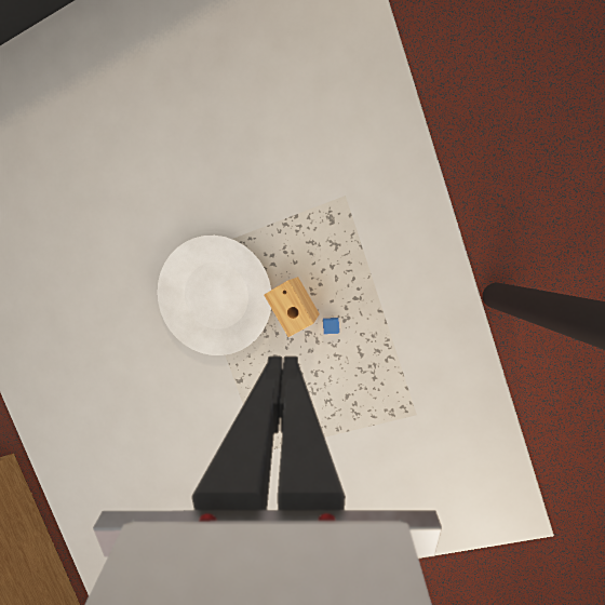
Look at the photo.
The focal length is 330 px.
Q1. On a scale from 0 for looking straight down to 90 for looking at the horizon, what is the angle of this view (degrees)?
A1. 12

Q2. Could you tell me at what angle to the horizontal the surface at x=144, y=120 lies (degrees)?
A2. 0

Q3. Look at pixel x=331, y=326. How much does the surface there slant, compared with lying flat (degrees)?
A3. 0

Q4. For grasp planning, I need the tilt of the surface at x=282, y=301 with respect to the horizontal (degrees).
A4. 1

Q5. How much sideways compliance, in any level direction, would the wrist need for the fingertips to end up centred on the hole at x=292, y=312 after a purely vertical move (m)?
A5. 0.05

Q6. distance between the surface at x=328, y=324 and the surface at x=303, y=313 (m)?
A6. 0.07

